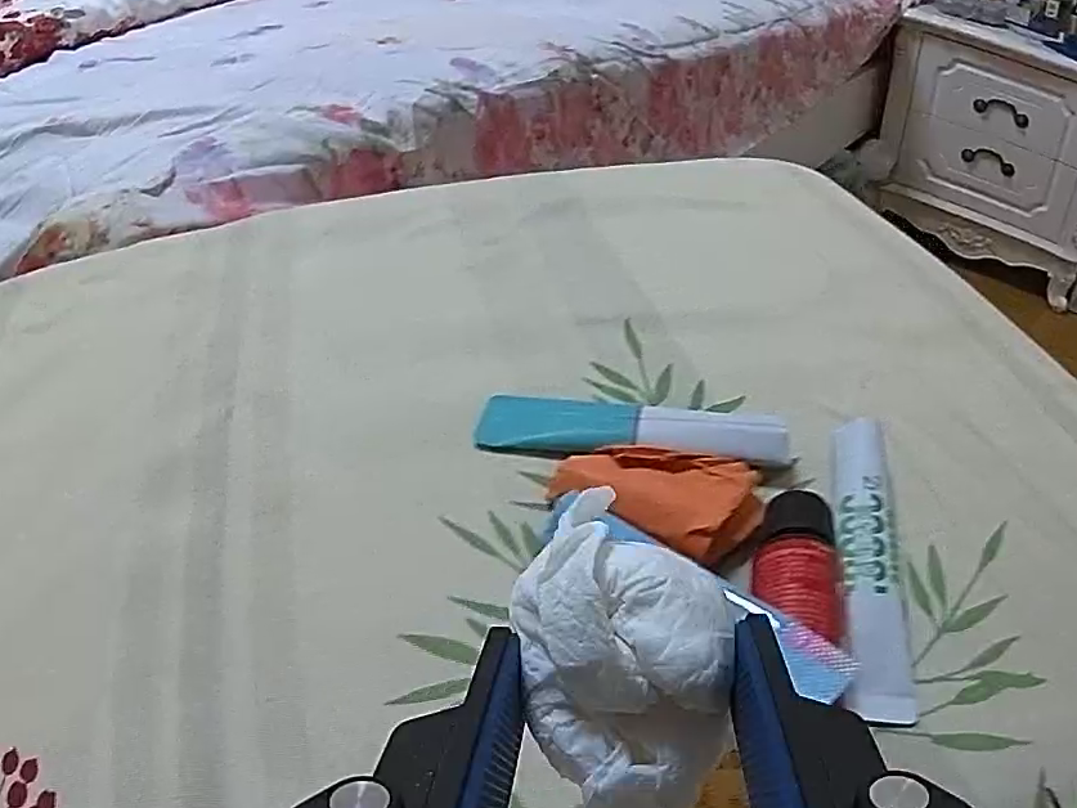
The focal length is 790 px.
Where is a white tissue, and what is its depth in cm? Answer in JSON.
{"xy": [625, 625], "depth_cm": 10.8}
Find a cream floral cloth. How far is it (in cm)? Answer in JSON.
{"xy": [125, 539], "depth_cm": 19.9}
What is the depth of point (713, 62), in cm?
88.6
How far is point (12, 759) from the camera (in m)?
0.14
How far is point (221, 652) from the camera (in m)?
0.18
